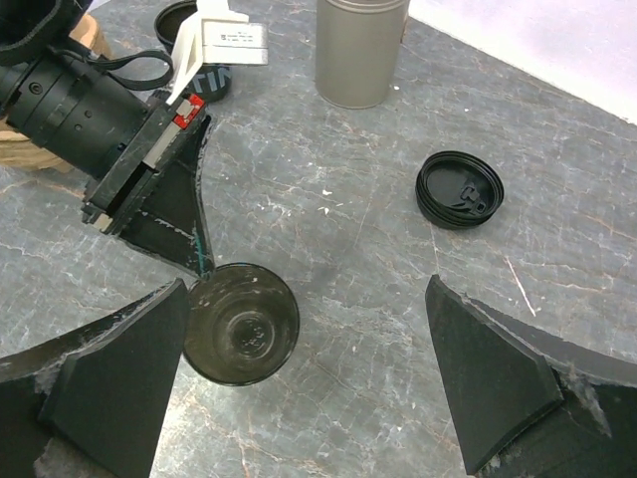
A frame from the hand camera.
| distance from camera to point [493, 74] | 61 cm |
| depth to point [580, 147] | 55 cm |
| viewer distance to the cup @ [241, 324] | 31 cm |
